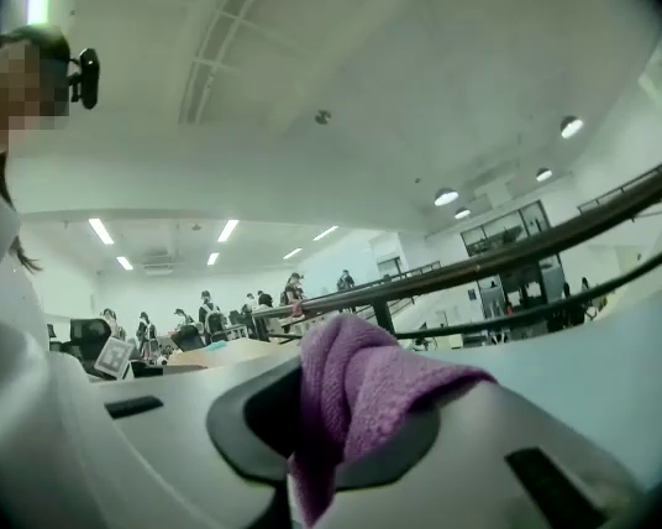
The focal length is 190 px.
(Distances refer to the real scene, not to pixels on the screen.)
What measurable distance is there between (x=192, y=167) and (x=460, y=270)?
2421mm

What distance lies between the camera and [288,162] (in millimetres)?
2367

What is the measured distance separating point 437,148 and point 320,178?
224.1cm

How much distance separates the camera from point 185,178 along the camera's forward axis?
1531mm

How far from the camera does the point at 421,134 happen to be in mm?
2449

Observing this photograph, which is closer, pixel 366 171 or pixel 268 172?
pixel 268 172

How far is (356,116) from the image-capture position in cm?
210.1

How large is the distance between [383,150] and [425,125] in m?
0.790

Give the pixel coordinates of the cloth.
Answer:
(366,388)

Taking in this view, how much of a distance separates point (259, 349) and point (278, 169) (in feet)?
7.079

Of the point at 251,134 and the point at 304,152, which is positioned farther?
the point at 304,152

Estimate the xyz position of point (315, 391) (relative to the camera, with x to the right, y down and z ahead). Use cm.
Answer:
(-0.7, 5.8, 7.7)

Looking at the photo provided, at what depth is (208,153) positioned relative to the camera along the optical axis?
5.473 feet

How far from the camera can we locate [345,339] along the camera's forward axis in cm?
8.9

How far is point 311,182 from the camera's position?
8.689 feet

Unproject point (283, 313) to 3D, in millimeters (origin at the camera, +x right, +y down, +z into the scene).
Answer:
(-380, 395, 1454)

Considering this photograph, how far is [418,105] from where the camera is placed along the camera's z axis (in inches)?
77.18

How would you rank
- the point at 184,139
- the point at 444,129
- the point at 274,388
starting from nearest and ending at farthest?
the point at 274,388 → the point at 184,139 → the point at 444,129
